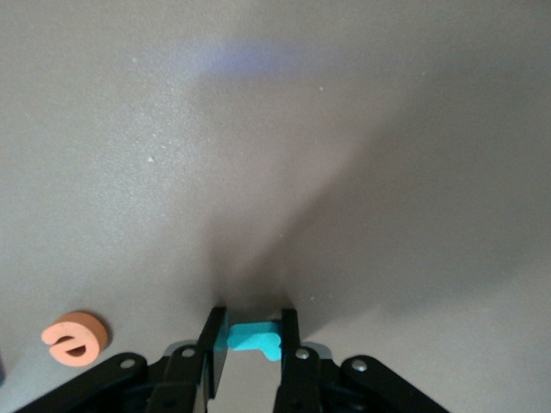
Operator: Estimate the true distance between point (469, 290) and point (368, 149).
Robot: 8 cm
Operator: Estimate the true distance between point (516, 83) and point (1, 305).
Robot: 24 cm
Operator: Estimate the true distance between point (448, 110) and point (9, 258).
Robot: 20 cm
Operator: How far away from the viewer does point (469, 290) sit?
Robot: 15 cm
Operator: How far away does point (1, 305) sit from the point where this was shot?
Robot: 16 cm
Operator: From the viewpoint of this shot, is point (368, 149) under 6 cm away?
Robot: nope
